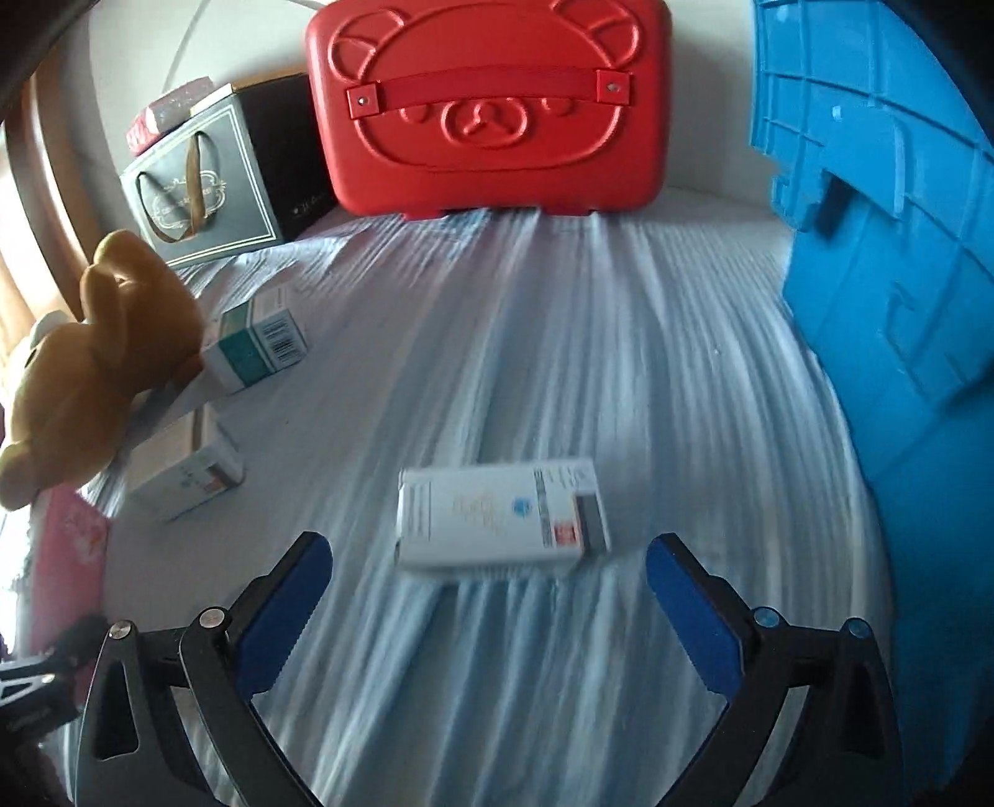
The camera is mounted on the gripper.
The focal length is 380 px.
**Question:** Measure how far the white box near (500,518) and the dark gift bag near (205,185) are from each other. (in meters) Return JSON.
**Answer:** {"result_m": 0.413}

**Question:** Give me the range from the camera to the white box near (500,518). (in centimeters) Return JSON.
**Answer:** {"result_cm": 10.5}

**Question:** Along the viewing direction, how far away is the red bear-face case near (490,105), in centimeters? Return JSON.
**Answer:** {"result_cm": 19.8}

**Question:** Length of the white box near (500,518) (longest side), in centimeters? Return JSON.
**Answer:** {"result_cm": 6.0}

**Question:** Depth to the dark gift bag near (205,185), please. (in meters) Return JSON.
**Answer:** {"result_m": 0.245}

